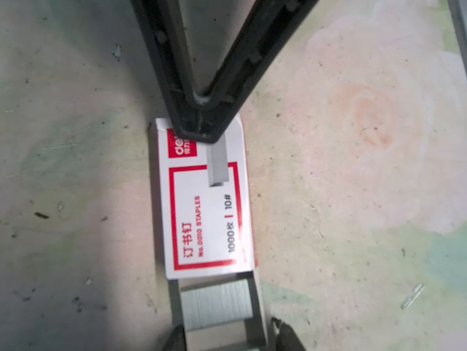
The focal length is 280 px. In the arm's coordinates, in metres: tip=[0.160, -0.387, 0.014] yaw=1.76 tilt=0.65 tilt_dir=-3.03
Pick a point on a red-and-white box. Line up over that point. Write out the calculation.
Red-and-white box: at (207, 230)
Where the gripper would land: (228, 338)
Gap right in the picture ≈ -0.008 m
Gap up in the picture ≈ 0.033 m
Picture right, in the arm's axes = (cos(yaw), sin(yaw)) = (cos(1.76), sin(1.76)) = (-0.188, 0.982)
Picture up, in the arm's axes = (-sin(yaw), cos(yaw)) = (-0.982, -0.188)
Move = gap right × picture right + gap up × picture up = -0.008 × (-0.188, 0.982) + 0.033 × (-0.982, -0.188) = (-0.031, -0.014) m
Target = tip + move = (0.160, -0.387) + (-0.031, -0.014) = (0.129, -0.401) m
Length of the move = √((-0.031)² + (-0.014)²) = 0.034 m
Lined up already (within 0.02 m)? 0.034 ≥ 0.02, so no
